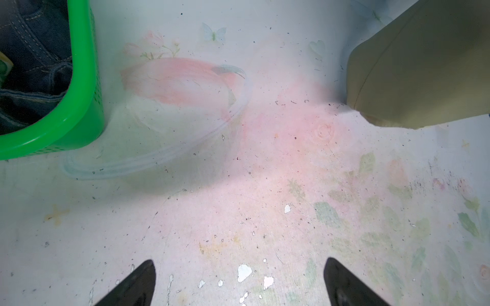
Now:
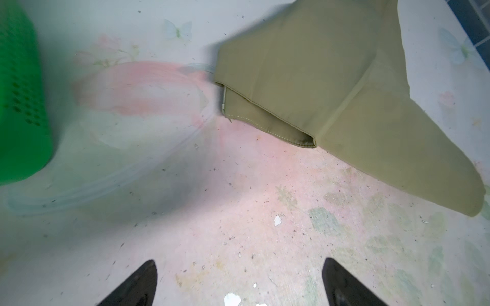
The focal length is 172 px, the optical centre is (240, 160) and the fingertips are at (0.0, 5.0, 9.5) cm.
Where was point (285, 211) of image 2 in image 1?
[294, 202]
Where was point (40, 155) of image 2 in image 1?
[95, 129]
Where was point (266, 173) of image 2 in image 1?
[281, 167]
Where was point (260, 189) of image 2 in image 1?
[275, 180]
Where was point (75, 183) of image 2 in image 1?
[120, 156]
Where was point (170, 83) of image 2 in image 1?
[204, 80]
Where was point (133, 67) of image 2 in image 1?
[173, 62]
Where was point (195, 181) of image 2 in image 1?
[220, 167]
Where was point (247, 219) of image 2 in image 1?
[262, 204]
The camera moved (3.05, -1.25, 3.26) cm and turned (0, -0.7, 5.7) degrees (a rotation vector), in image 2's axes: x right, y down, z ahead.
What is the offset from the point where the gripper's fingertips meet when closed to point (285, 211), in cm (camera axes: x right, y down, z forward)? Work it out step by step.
In image 1: (294, 202)
Lens distortion: small
Without the rotation = (294, 202) rotated by (0, 0.7, -5.7) degrees = (300, 196)
Parallax in x = 300 − 285 = 15 px
Pixels from centre = 300 − 240 = 60 px
Depth = (focal length × move right − pixels from centre × move ahead) ÷ parallax = (172 × 3.05 − 60 × 3.26) ÷ 15 = (524.6 − 195.6) ÷ 15 = 329 ÷ 15 = 21.9 cm
Right of the camera ≈ 5.7 cm
Down from the camera ≈ 6.1 cm
From the fingertips = (right, down, depth) − fingertips = (5.7, 6.1, 21.9) − (0.0, 5.0, 9.5) = (5.7, 1.1, 12.4) cm
Is that point where the fingertips would close? no
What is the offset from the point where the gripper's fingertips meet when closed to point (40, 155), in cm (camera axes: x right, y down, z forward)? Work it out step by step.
In image 1: (95, 129)
Lens distortion: small
Without the rotation = (95, 129) rotated by (0, 0.7, -5.7) degrees = (96, 144)
Parallax in x = 96 − 40 = 56 px
Pixels from centre = 96 − 240 = -144 px
Depth = (focal length × move right − pixels from centre × move ahead) ÷ parallax = (172 × 3.05 − (-144) × 3.26) ÷ 56 = (524.6 − (-469.44)) ÷ 56 = 994.04 ÷ 56 = 17.8 cm
Right of the camera = (x − centre x) × depth ÷ focal length = (40 − 240) × 17.8 ÷ 172 = -20.7 cm
Down from the camera = (y − centre y) × depth ÷ focal length = (155 − 160) × 17.8 ÷ 172 = -0.5 cm
From the fingertips = (right, down, depth) − fingertips = (-20.7, -0.5, 17.8) − (0.0, 5.0, 9.5) = (-20.7, -5.5, 8.3) cm
Is that point where the fingertips would close? no
